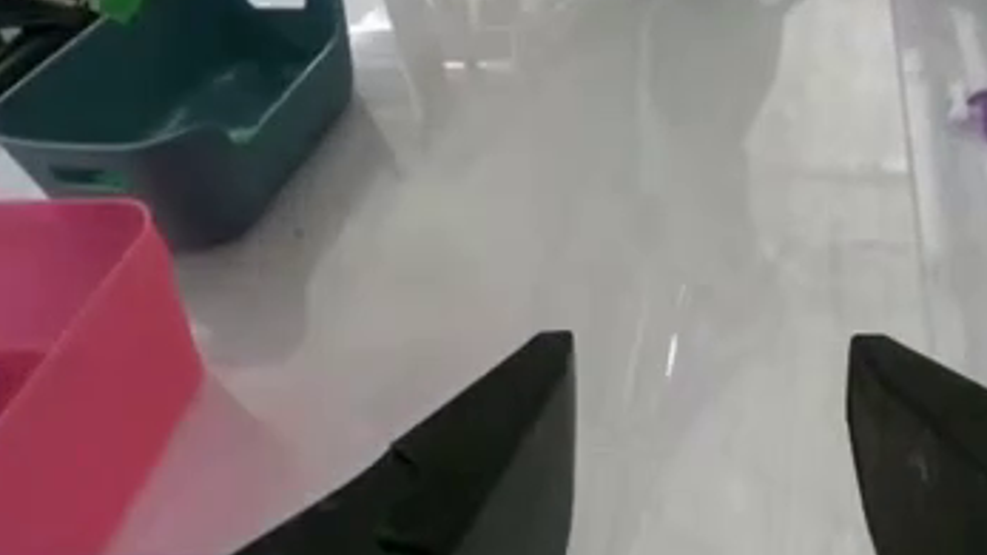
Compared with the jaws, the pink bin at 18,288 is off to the left.
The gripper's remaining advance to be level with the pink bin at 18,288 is 20 centimetres.
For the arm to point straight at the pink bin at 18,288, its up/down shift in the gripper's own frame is 8 centimetres down.
